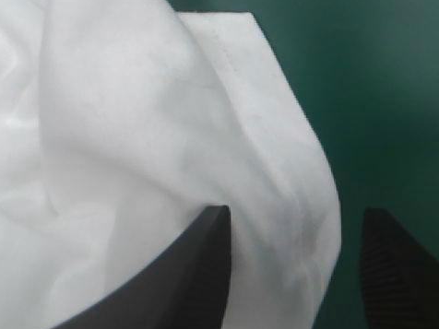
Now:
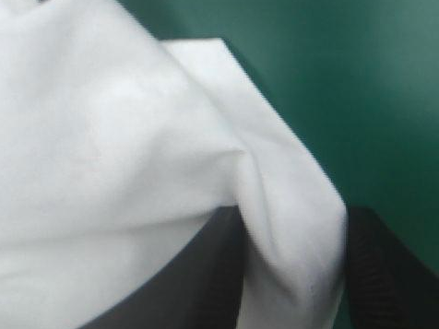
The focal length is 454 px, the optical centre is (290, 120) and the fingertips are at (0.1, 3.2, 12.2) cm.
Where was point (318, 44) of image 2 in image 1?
[324, 26]
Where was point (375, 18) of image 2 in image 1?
[370, 9]
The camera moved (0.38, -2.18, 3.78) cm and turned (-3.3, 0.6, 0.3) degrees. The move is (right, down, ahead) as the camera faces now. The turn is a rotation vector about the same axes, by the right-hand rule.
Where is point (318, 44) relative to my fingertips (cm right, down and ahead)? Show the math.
Same point in image 1: (324, 26)
Lens distortion: small
With the camera's turn undone = (324, 26) rotated by (3.3, -0.6, -0.3) degrees = (319, -2)
Shift in y = -2 - 44 = -46 px
Pixels from centre = -2 - 120 = -122 px
Depth = (focal length * move down - pixels from centre * move ahead) / shift = (454 * (-2.18) - (-122) * 3.78) / (-46) = (-989.72 - (-461.16)) / (-46) = -528.56 / (-46) = 11.5 cm
Right of the camera = (x - centre x) * depth / focal length = (318 - 290) * 11.5 / 454 = 0.7 cm
Down from the camera = (y - centre y) * depth / focal length = (44 - 120) * 11.5 / 454 = -1.9 cm
From the fingertips = (right, down, depth) - fingertips = (0.7, -1.9, 11.5) - (0.1, 3.2, 12.2) = (0.6, -5.1, -0.7) cm
Would closing now pinch that exact spot? no
